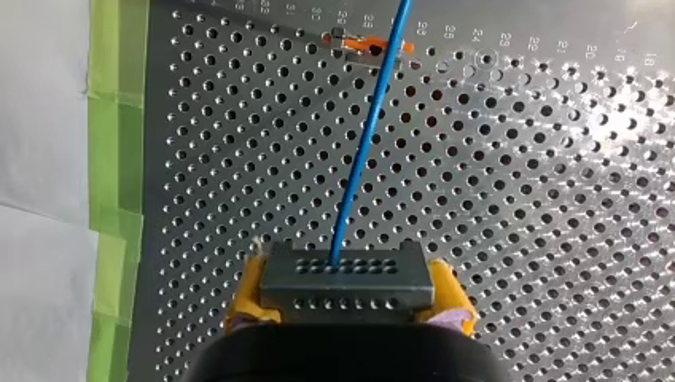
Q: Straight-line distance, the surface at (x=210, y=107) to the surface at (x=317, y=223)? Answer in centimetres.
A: 13.0 cm.
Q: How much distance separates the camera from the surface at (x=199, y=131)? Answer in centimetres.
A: 39.9 cm.
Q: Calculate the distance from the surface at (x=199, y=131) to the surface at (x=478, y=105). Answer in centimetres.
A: 22.4 cm.
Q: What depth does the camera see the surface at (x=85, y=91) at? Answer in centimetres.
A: 40.5 cm.
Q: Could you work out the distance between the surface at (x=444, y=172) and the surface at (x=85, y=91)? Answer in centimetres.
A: 30.7 cm.
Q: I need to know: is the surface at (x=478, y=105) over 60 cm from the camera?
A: No.
